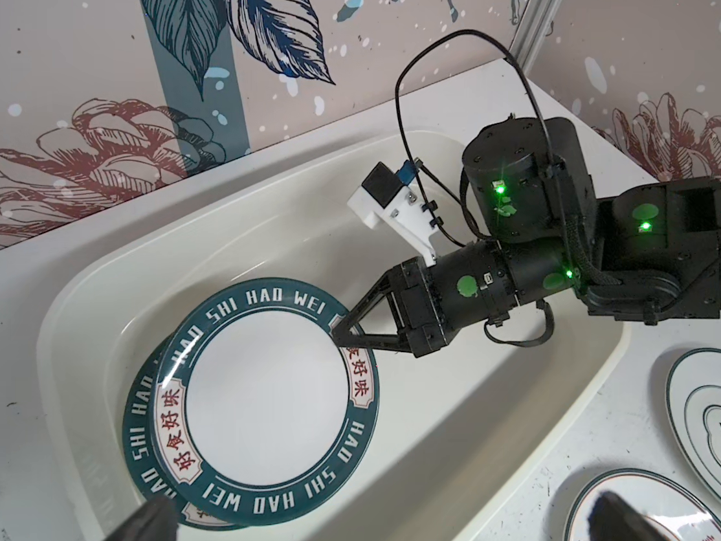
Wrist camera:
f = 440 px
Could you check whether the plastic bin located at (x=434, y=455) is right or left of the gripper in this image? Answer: Right
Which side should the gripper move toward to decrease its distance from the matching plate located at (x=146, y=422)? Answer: Left
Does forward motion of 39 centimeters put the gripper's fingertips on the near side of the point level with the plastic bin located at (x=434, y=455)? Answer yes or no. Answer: No
